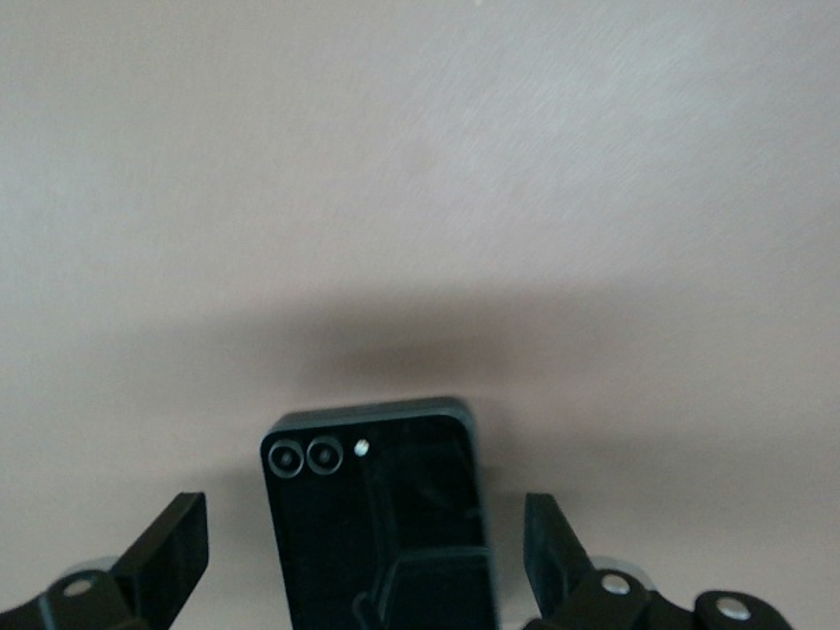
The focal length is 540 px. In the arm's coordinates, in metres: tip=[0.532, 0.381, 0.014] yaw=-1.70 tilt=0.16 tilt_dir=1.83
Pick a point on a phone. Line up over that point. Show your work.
Phone: at (372, 484)
Where the gripper would land: (370, 497)
Gap right in the picture ≈ 0.001 m
Gap up in the picture ≈ 0.004 m
Picture right, in the arm's axes = (cos(yaw), sin(yaw)) = (cos(-1.70), sin(-1.70)) = (-0.129, -0.992)
Picture up, in the arm's axes = (-sin(yaw), cos(yaw)) = (0.992, -0.129)
Move = gap right · picture right + gap up · picture up = 0.001 · (-0.129, -0.992) + 0.004 · (0.992, -0.129) = (0.004, -0.002) m
Goal = tip + move = (0.532, 0.381) + (0.004, -0.002) = (0.536, 0.379) m
Length of the move = √(0.004² + (-0.002)²) = 0.004 m
Lined up before the move (within 0.02 m)? 0.004 < 0.02, so yes
